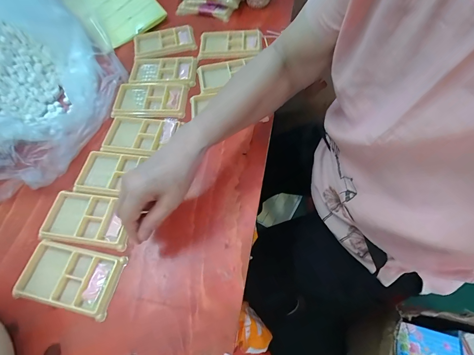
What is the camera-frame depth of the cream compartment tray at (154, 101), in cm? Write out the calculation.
Edges: (115, 98), (187, 101)
Physical size across the view ≈ 13.7 cm
Size in the image = sqrt((187 - 115)^2 + (101 - 98)^2) = 72 px
Focal length ≈ 260 px
Depth = focal length * physical size / size in the image = 260 * 13.7 / 72 = 49.5 cm
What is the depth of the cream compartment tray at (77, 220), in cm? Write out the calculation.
Edges: (41, 225), (127, 240)
Physical size across the view ≈ 13.1 cm
Size in the image = sqrt((127 - 41)^2 + (240 - 225)^2) = 87 px
Depth = focal length * physical size / size in the image = 260 * 13.1 / 87 = 39.1 cm
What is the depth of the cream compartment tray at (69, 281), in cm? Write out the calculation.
Edges: (26, 263), (115, 289)
Physical size across the view ≈ 12.7 cm
Size in the image = sqrt((115 - 26)^2 + (289 - 263)^2) = 93 px
Depth = focal length * physical size / size in the image = 260 * 12.7 / 93 = 35.5 cm
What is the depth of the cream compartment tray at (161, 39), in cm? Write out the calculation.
Edges: (134, 48), (194, 37)
Physical size across the view ≈ 13.8 cm
Size in the image = sqrt((194 - 134)^2 + (48 - 37)^2) = 61 px
Depth = focal length * physical size / size in the image = 260 * 13.8 / 61 = 58.8 cm
